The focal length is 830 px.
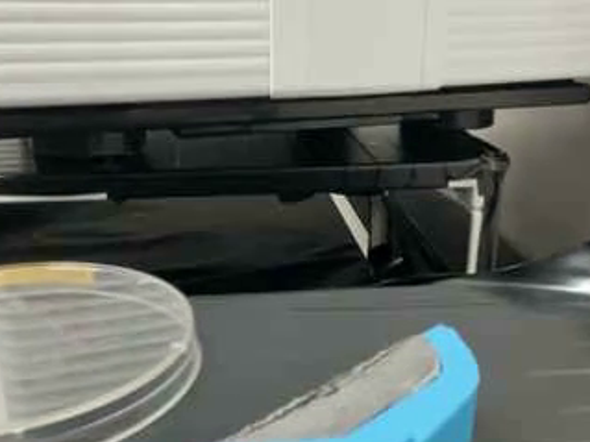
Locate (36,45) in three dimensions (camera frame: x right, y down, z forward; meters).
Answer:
(-0.101, -0.069, 0.336)

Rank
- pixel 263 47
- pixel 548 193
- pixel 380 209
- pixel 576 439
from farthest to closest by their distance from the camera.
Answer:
pixel 380 209 > pixel 548 193 > pixel 263 47 > pixel 576 439

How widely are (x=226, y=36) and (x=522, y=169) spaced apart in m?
0.27

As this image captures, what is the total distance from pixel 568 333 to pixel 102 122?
0.738 feet

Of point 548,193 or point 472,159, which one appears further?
point 548,193

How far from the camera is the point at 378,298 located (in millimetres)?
242

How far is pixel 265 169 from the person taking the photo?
41.8cm

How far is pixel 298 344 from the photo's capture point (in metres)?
0.22

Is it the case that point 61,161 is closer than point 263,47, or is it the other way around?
point 263,47

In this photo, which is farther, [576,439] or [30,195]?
[30,195]

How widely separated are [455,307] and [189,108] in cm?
18.1

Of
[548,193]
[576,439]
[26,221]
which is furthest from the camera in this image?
[26,221]

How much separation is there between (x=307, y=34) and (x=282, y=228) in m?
0.42

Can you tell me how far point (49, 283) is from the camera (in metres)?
0.25

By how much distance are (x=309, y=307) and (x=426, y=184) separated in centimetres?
18.8

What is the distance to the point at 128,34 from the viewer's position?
1.121 ft

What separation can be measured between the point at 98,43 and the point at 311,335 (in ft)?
0.58

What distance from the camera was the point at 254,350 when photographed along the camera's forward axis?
217 mm

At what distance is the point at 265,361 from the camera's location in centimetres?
21.2

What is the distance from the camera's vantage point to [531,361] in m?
0.21

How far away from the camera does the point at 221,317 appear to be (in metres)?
0.23

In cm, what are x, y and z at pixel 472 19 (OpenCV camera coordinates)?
(7.8, -8.9, 37.0)

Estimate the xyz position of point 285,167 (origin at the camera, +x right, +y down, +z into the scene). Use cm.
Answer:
(-0.5, -2.7, 41.9)
